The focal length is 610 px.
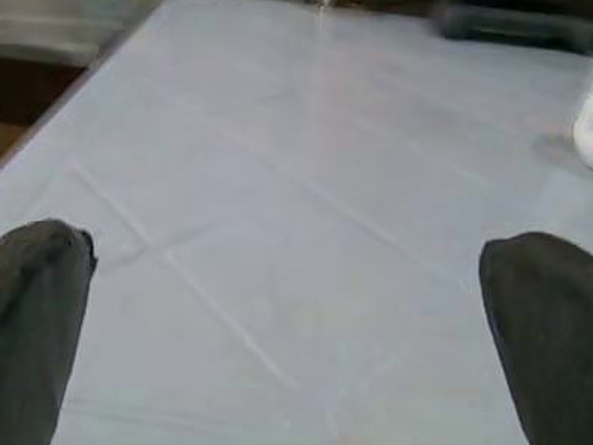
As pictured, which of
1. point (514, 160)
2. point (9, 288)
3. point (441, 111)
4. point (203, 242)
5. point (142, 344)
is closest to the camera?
point (9, 288)

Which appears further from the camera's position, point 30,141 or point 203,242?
point 30,141

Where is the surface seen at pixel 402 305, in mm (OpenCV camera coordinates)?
(46, 36, 269)

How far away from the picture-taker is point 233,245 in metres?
0.288

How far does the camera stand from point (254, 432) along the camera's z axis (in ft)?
0.640

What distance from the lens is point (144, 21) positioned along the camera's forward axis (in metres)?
0.639

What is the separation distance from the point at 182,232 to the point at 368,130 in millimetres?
202

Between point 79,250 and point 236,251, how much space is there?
0.190 metres

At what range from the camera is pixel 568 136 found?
49.4 centimetres

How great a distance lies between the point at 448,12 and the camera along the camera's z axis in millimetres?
725

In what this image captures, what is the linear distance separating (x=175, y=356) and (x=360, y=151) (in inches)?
9.19

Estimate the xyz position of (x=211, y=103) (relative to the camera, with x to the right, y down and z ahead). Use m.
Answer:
(-0.064, -0.089, 0.450)

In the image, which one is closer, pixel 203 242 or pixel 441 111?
pixel 203 242

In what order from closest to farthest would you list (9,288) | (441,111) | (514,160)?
1. (9,288)
2. (514,160)
3. (441,111)

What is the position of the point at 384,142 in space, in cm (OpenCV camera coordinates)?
(6.1, -5.6, 43.2)

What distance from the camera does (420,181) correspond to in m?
0.384

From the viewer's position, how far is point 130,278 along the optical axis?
0.252m

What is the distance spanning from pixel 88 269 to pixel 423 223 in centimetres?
25.9

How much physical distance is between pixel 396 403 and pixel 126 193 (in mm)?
177

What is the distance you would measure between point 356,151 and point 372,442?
24.2cm

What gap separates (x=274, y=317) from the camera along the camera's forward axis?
247 millimetres

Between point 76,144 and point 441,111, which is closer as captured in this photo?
point 76,144

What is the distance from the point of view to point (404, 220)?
0.336m
